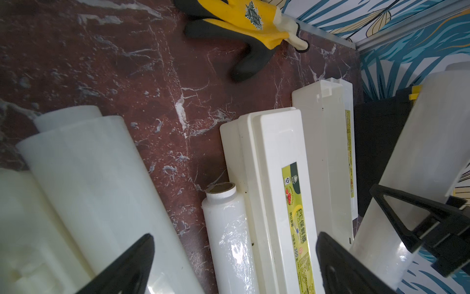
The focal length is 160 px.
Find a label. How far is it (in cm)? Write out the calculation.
Location: (348, 111)
Opposite edges: (347, 110), (352, 197)
Apparent span = √((352 - 347)² + (197 - 110)²) = 87 px
True span ≈ 21.3 cm
Depth = focal length × true span / apparent span = 160 × 21.3 / 87 = 39.2 cm
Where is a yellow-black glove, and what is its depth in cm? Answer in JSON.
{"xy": [250, 20], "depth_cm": 25.8}
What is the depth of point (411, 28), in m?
0.494
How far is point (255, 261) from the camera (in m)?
0.216
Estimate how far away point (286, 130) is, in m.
0.196
